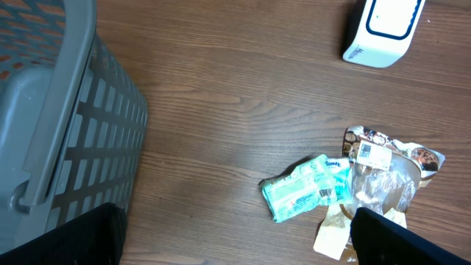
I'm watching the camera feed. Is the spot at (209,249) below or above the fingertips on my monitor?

Below

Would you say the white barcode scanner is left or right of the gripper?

Right

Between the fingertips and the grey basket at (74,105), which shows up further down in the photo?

The fingertips

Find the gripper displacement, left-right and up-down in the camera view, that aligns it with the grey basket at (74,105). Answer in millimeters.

Left: 106 mm / up: 20 mm

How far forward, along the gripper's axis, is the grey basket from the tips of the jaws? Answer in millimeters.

About 78 mm

